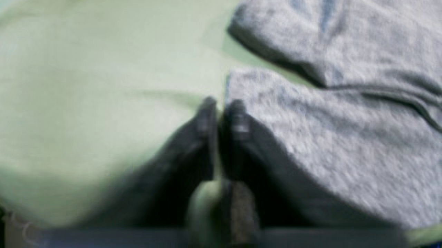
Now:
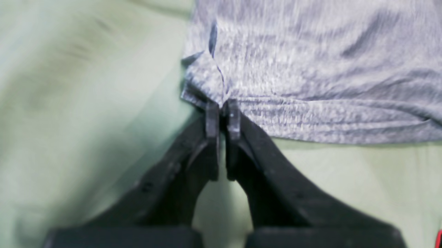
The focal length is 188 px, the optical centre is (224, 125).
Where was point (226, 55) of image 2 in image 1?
out of view
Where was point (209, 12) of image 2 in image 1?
out of view
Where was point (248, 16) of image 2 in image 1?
out of view
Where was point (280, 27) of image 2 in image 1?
out of view
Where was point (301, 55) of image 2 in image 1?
out of view
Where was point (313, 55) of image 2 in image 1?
out of view
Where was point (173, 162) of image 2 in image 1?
on the gripper
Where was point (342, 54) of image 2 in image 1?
out of view
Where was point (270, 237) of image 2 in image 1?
on the gripper
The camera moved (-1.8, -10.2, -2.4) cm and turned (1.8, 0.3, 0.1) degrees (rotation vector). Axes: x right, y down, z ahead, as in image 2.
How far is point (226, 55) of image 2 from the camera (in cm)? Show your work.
Match in image 1: out of view, so can't triangulate
Estimated depth ≈ 14.0 cm
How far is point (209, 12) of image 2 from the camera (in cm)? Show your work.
Match in image 1: out of view, so can't triangulate
Estimated depth ≈ 14.9 cm
